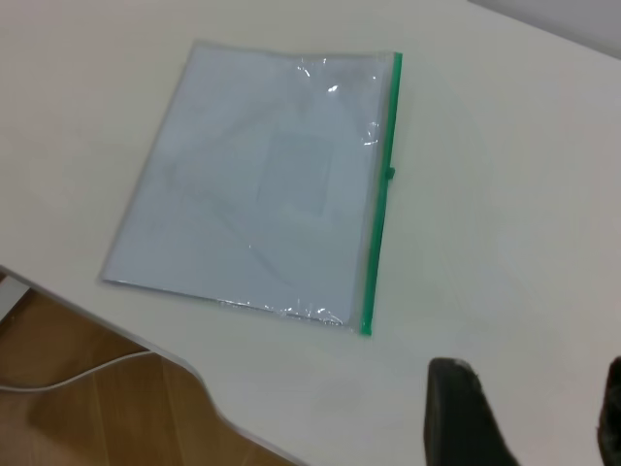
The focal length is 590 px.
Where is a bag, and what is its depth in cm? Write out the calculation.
Position in the image: (263, 185)
Opposite edges: (142, 170), (378, 193)
Apparent size = √((378 - 142)² + (193 - 170)²) = 237 px
Actual size ≈ 23.2 cm
Depth = focal length × actual size / apparent size = 590 × 23.2 / 237 = 57.8 cm
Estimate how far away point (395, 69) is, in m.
0.652
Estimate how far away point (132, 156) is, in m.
0.587
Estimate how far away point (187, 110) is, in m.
0.619
